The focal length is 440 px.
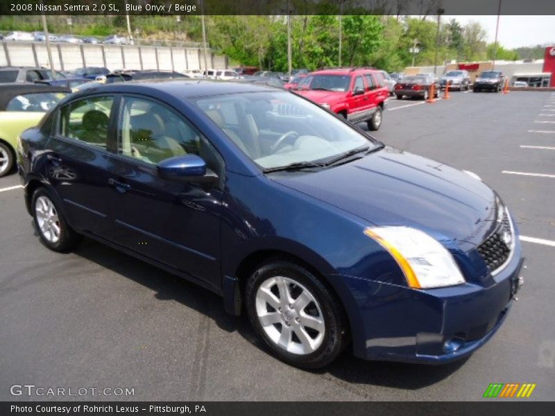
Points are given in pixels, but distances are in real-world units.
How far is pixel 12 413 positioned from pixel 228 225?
5.08 ft

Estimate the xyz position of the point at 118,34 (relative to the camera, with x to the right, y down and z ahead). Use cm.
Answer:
(-2508, -2737, 7000)

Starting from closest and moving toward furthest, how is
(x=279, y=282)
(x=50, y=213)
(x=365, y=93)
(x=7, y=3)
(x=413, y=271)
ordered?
(x=413, y=271)
(x=279, y=282)
(x=50, y=213)
(x=365, y=93)
(x=7, y=3)

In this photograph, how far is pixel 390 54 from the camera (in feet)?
179

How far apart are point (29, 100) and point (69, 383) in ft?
23.7

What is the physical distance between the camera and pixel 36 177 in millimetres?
4266

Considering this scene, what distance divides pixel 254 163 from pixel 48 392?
1.80 meters

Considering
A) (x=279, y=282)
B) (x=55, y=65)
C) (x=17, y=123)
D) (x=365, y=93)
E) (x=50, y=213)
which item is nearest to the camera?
(x=279, y=282)

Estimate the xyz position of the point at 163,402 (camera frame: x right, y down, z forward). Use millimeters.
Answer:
(-633, 1080, 2467)

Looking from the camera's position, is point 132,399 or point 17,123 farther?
point 17,123

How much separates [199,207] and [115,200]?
0.96 metres

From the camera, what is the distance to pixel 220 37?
57750 mm

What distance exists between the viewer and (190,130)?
9.90 ft

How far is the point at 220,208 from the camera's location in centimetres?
277

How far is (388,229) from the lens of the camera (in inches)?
91.6

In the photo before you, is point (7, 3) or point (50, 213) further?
point (7, 3)

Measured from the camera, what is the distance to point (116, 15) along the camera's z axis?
6831cm

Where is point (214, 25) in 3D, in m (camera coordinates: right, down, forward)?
(-8.35, -24.32, 59.12)

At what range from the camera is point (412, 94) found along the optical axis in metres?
25.9

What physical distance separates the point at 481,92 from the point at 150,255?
3581 cm

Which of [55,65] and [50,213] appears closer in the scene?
[50,213]

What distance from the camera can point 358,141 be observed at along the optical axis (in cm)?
372

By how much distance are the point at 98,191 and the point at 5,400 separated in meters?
1.65
